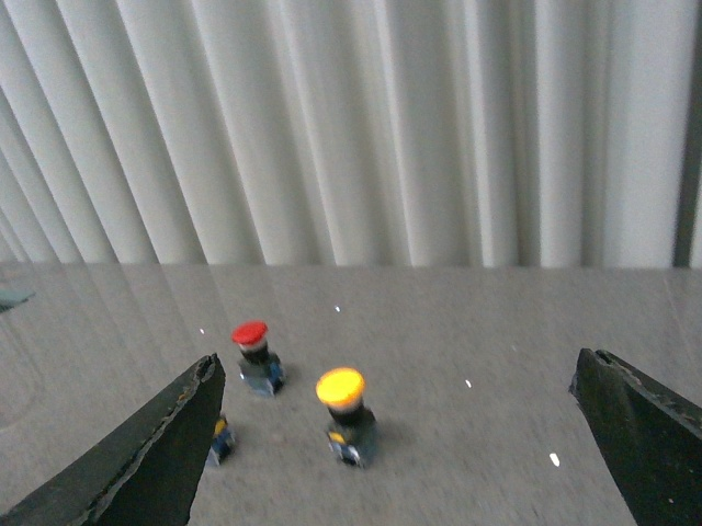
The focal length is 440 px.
Centering the claw on the yellow button at (348,414) means moving it 1.1 cm to the left and 20.0 cm down.
For the fingertips to be even with the yellow button at (348,414), the arm must advance 16.2 cm.
